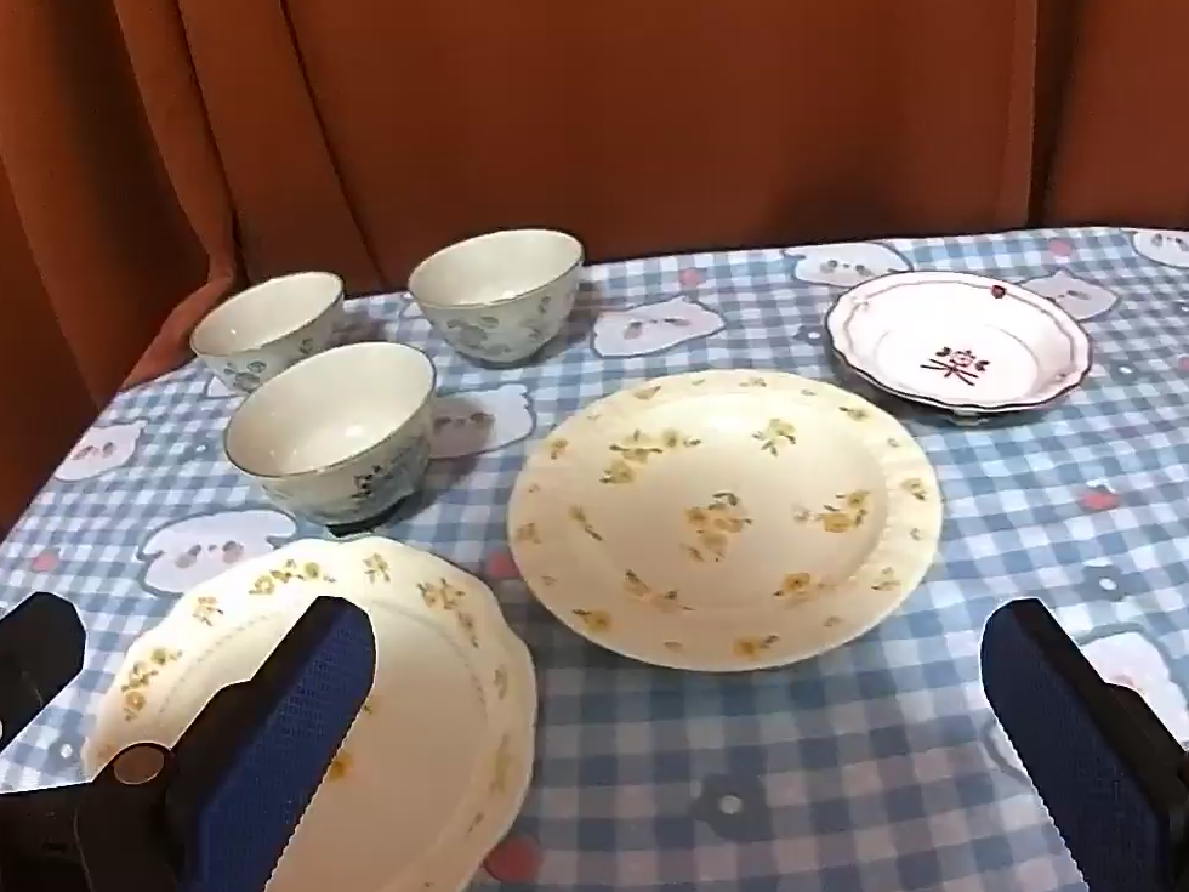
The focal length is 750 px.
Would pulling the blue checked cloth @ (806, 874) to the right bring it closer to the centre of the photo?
no

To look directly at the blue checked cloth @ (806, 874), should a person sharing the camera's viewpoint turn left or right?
right

